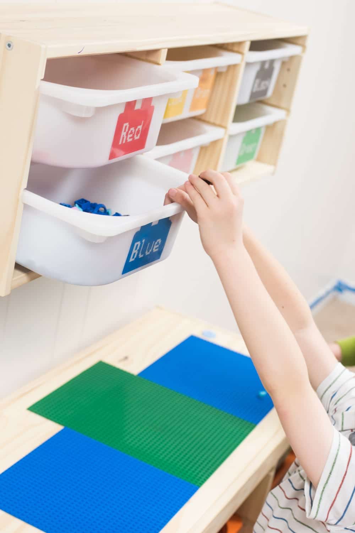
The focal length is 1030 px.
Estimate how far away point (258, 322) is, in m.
1.026
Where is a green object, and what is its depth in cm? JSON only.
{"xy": [145, 420], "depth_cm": 125.4}
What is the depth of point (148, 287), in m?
1.555
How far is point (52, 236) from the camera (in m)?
0.985
